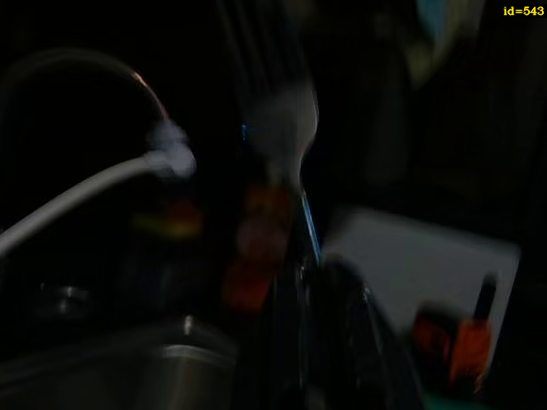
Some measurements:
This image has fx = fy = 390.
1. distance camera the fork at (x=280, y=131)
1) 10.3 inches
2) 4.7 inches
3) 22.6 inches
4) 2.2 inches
2
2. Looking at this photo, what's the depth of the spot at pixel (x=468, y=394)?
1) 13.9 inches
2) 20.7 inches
2
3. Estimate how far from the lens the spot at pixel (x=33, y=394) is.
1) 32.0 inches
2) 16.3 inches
2
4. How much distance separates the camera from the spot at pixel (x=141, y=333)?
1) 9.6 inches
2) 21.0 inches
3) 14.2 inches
2
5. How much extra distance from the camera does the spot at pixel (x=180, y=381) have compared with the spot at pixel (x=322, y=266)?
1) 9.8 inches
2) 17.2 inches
2
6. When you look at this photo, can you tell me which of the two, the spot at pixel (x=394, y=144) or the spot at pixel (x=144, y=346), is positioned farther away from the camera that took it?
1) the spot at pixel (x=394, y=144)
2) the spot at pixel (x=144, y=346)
1
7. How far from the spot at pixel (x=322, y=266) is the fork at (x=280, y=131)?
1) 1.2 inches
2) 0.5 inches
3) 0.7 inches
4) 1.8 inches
4
